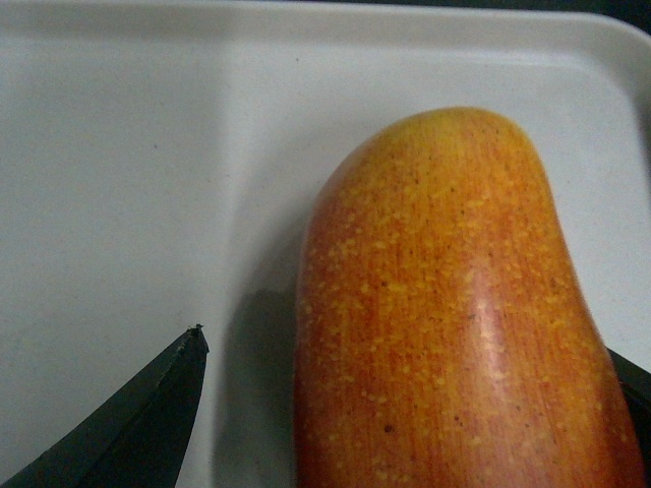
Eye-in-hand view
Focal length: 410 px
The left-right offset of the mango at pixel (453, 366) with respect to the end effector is 0.8 centimetres right.
